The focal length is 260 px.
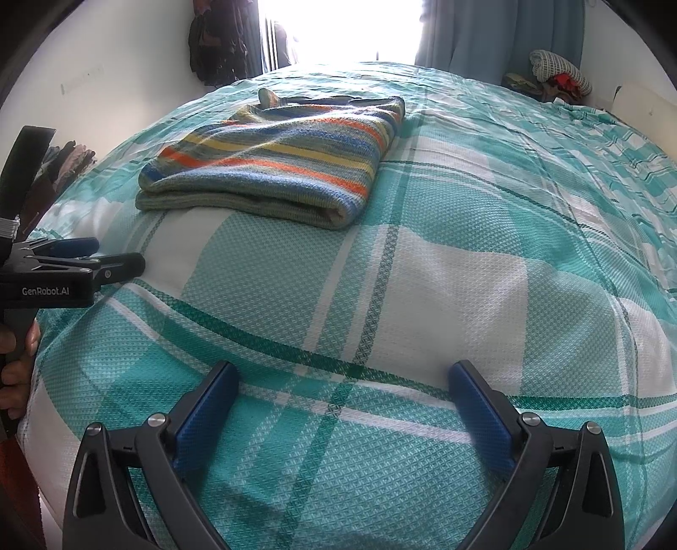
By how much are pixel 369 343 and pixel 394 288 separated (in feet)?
0.090

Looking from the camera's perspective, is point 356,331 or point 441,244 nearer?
point 356,331

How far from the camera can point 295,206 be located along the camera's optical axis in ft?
0.446

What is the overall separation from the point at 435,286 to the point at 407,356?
35 mm

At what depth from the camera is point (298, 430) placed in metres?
0.083

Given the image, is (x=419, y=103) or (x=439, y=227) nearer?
(x=439, y=227)

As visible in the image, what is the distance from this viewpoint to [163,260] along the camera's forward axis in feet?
0.432

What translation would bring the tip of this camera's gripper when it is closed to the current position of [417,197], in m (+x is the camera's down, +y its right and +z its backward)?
(-0.095, 0.046, -0.022)

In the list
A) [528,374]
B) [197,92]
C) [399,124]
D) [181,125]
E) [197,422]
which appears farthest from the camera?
[197,92]

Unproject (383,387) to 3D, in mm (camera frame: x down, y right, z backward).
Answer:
(37, 16, -95)

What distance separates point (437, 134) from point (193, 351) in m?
0.295

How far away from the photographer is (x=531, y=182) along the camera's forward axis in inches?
7.41

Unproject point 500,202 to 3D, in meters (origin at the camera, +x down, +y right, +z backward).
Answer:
(-0.063, 0.112, -0.153)

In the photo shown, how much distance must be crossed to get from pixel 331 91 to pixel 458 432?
1.727 feet

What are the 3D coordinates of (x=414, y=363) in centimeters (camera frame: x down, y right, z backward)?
(2.9, 3.0, -10.0)

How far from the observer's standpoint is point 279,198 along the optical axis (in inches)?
5.47

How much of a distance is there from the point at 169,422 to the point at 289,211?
0.115 m

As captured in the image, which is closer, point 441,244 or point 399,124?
point 441,244

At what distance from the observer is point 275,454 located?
76 mm

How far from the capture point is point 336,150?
16.7 centimetres

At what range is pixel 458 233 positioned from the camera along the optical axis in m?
0.131

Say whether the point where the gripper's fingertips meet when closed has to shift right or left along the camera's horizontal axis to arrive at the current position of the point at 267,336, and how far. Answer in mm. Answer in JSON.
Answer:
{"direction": "left", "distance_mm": 32}

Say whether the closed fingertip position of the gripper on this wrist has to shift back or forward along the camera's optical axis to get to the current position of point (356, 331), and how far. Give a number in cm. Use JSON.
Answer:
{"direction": "back", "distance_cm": 2.4}

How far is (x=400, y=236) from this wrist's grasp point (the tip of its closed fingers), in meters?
0.071

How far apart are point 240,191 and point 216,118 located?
0.310 m

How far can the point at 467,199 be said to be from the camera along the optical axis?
151mm

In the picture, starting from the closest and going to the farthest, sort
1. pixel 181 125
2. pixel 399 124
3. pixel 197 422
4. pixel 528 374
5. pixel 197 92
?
1. pixel 197 422
2. pixel 528 374
3. pixel 399 124
4. pixel 181 125
5. pixel 197 92
